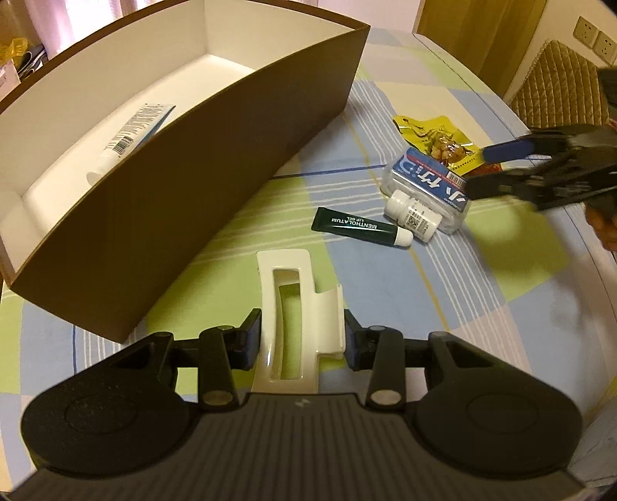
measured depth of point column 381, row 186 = 25.6 cm
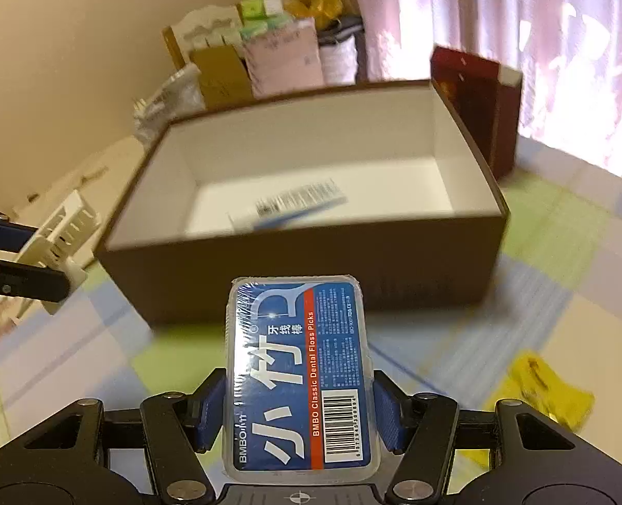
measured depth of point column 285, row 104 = 43.8 cm
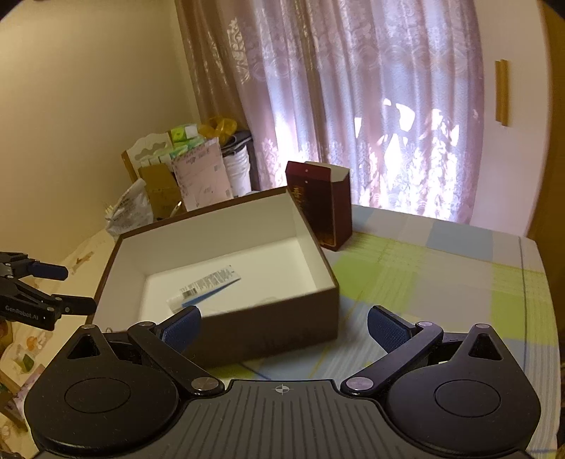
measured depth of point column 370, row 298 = 38.4 cm
